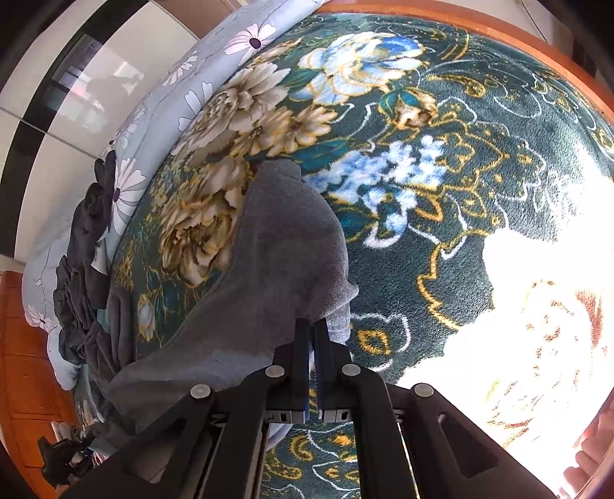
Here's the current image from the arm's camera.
For this image, determine the depth of the point at [281, 241]. Roughly is fine.
180 millimeters
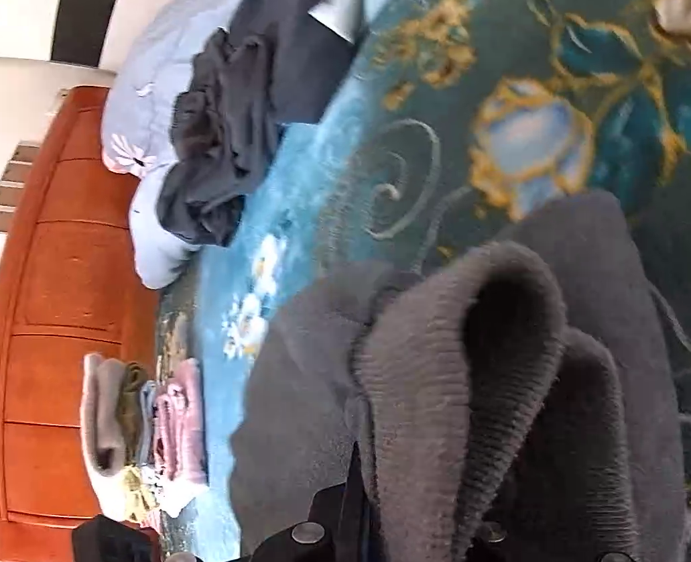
For this image, determine the depth of the point at [450, 490]. Roughly is fine.
72 millimeters
